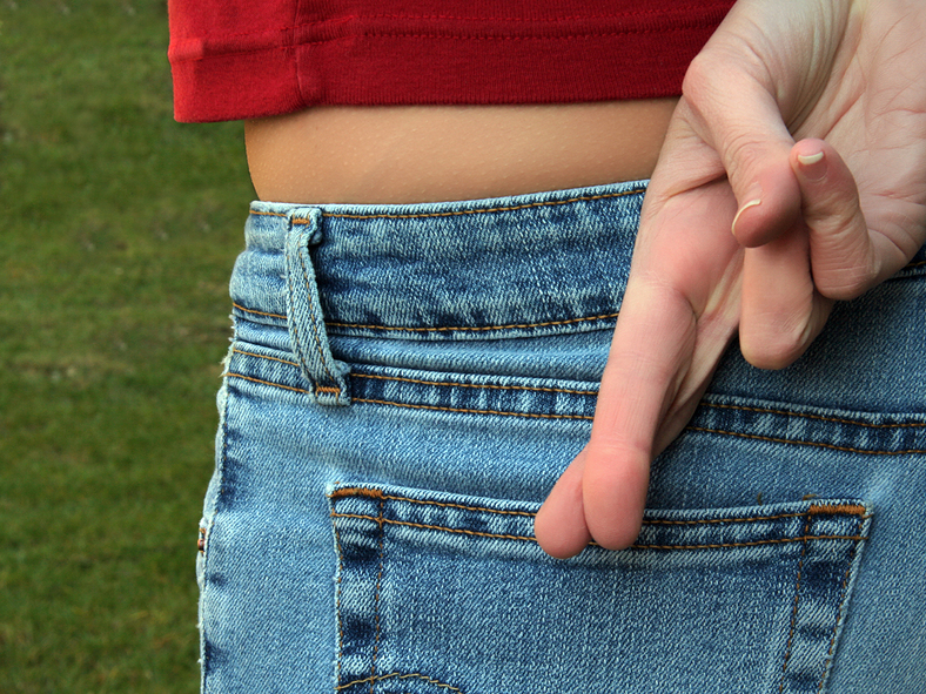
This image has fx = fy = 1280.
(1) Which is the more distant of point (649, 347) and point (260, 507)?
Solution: Point (260, 507)
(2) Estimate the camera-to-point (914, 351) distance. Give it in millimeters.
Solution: 327 mm
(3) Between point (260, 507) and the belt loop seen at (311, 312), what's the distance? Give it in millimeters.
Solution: 59 mm
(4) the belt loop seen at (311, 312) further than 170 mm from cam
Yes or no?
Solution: Yes
